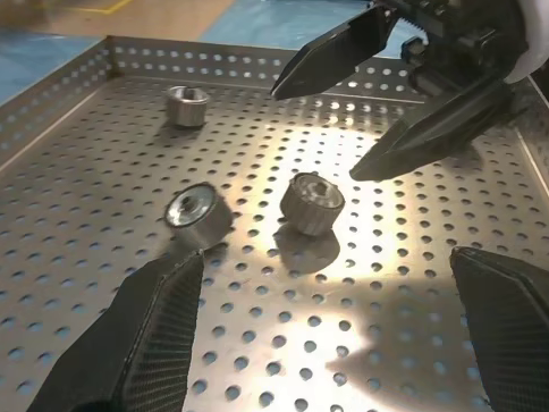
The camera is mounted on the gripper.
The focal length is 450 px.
Prompt: I'm checking: point column 118, row 325 further than 3cm from the camera? Yes or no?
Response: Yes.

Prompt: Can you see whether point column 183, row 360 or point column 351, row 40 is farther from the camera?
Response: point column 351, row 40

Prompt: Range to point column 507, row 18 in cm? Number only.
Response: 19.0

Prompt: Need depth of point column 290, row 371 from the camera. (in cm) Number only.
Response: 19.2

Prompt: What distance is point column 483, row 289 from the camera at in cm? Number only.
Response: 8.7

Prompt: What's the range from the camera to point column 516, row 102 in cm? Number only.
Response: 19.3

Prompt: how far is it point column 118, row 325 to point column 507, row 18
(in cm) Number only.
Response: 20.0

Prompt: Point column 183, row 360 from point column 483, row 289, distance in cm? Number only.
Response: 6.1

